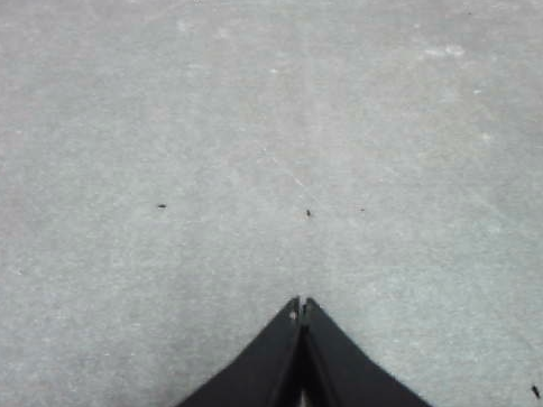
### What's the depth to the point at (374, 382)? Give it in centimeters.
Around 8.6 centimeters.

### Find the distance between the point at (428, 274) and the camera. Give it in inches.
The depth is 9.0 inches.

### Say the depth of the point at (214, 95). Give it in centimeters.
32.4 centimeters from the camera.

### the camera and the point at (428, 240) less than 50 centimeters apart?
Yes.

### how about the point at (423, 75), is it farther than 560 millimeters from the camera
No.

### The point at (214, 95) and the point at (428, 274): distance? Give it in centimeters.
~17.5 centimeters

